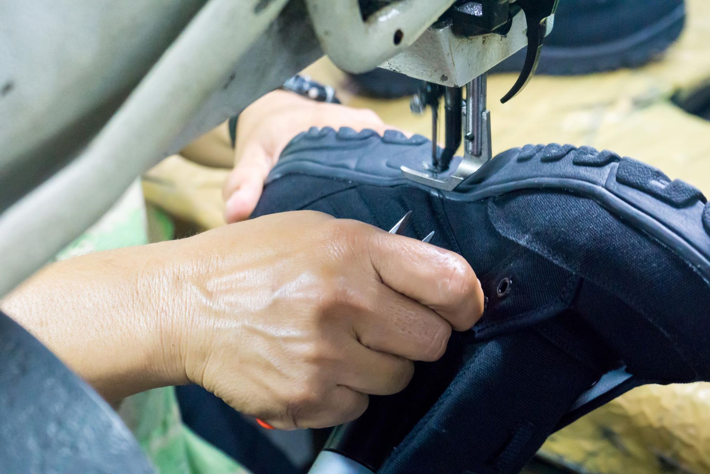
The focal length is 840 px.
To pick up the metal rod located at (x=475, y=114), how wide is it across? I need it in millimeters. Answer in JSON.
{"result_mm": 8}

